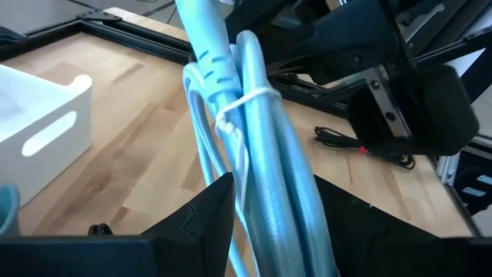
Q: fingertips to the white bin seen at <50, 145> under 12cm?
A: no
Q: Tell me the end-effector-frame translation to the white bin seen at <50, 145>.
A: left 19.1cm; down 2.5cm; forward 11.2cm
